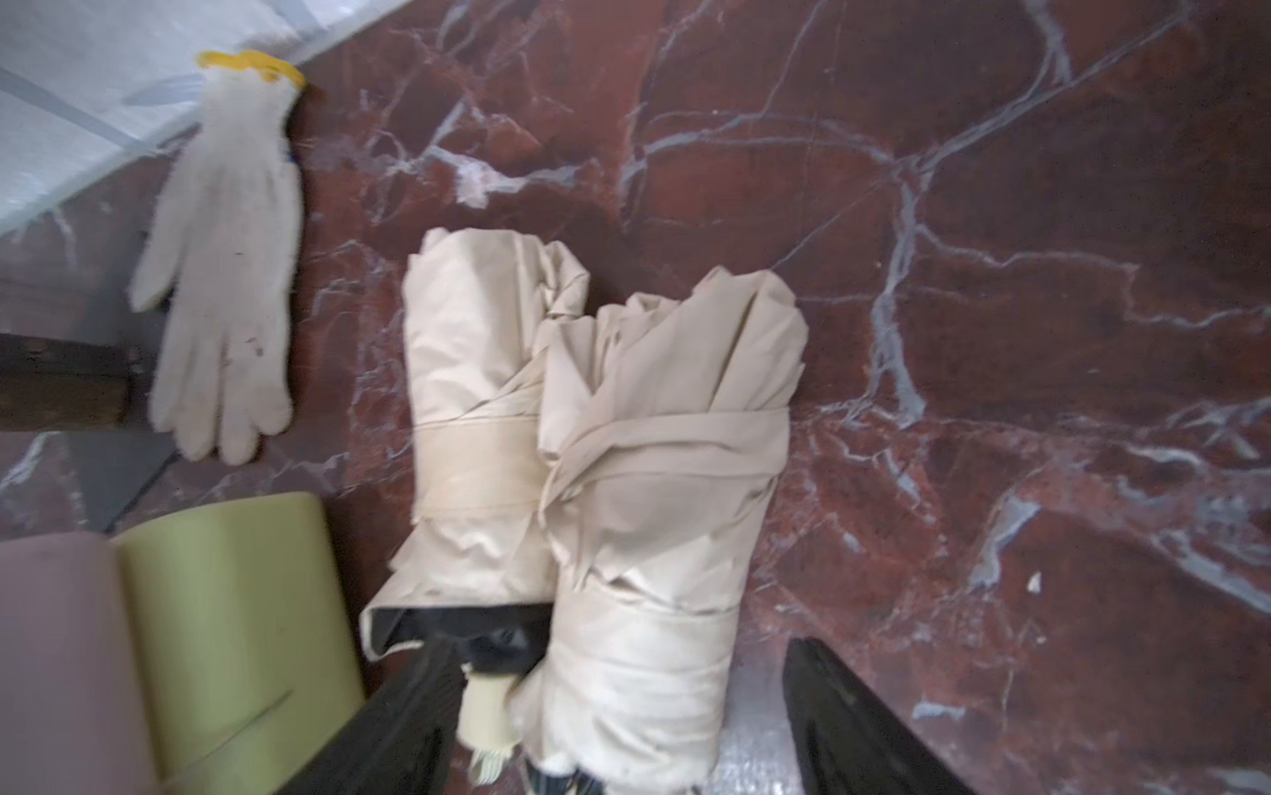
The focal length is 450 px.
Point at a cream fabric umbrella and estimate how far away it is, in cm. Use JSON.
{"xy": [664, 434], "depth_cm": 11.5}
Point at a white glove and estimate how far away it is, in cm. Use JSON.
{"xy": [222, 244], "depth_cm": 26.6}
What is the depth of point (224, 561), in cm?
17.9
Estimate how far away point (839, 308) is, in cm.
15.8
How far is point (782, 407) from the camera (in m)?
0.132
